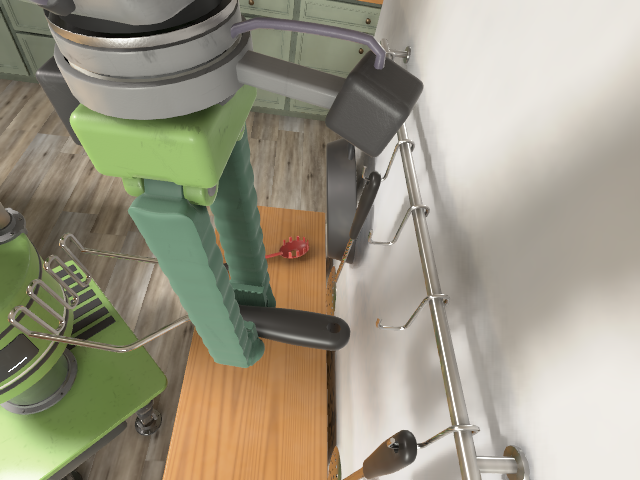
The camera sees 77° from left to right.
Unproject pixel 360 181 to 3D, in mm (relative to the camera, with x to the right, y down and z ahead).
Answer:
(87, -125, 855)

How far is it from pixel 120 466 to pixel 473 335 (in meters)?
1.603

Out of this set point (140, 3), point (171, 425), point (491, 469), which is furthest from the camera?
point (171, 425)

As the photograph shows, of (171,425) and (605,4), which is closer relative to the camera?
(605,4)

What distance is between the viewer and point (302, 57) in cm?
247.3

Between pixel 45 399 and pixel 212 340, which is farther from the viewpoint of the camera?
pixel 45 399

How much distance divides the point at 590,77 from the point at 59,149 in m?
2.771

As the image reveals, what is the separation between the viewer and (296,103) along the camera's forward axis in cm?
272.7

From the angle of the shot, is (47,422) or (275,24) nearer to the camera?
(275,24)

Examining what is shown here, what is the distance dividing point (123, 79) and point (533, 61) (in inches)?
11.11

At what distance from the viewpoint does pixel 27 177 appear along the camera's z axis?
7.246 feet

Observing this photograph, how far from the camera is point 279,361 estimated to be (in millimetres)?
913

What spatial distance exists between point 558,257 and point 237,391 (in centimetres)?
76.2

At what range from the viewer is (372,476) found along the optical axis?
0.376m

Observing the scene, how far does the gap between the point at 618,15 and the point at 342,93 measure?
0.632 feet

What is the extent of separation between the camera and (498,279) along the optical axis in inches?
12.11

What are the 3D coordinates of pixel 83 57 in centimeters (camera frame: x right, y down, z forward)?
(-7.4, -5.7, 12.4)

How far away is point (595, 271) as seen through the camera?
0.712 feet

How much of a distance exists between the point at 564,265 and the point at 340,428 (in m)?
0.698

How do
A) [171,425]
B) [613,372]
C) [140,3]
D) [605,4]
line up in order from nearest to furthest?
[140,3] → [613,372] → [605,4] → [171,425]

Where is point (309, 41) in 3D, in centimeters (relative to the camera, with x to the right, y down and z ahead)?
(-6.3, -119.1, 239.5)

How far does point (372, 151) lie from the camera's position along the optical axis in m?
0.142

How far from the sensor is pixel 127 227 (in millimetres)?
2107
